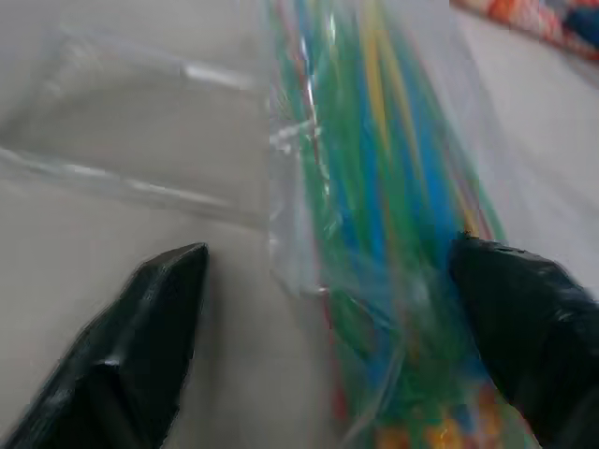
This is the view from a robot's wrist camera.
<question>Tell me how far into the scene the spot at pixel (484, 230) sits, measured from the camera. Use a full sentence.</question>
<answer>The camera is separated from the spot at pixel (484, 230) by 0.108 m.</answer>
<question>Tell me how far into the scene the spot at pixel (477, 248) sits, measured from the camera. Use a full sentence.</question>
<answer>The camera is separated from the spot at pixel (477, 248) by 0.083 m.</answer>
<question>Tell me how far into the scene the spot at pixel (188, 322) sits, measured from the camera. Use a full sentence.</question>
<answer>The camera is separated from the spot at pixel (188, 322) by 0.079 m.</answer>
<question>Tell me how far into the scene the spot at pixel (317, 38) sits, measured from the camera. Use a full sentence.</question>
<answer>The camera is separated from the spot at pixel (317, 38) by 0.122 m.</answer>
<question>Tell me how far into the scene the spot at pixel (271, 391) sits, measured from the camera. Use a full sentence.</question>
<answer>The camera is separated from the spot at pixel (271, 391) by 0.088 m.</answer>
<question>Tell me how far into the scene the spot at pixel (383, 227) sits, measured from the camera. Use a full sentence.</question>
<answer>The camera is separated from the spot at pixel (383, 227) by 0.096 m.</answer>
